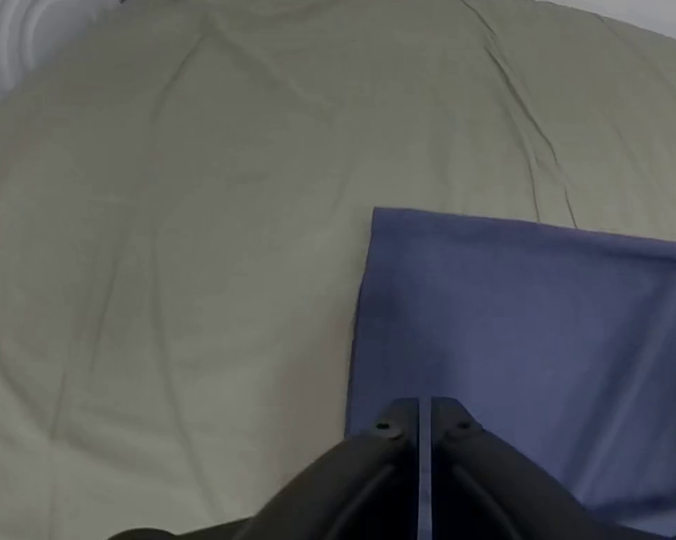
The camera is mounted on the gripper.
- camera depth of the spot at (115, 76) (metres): 0.486
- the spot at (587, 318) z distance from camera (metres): 0.243
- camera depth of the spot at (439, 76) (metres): 0.433
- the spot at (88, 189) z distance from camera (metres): 0.355
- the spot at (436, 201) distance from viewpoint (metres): 0.315
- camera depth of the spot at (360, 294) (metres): 0.274
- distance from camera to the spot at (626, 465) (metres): 0.183
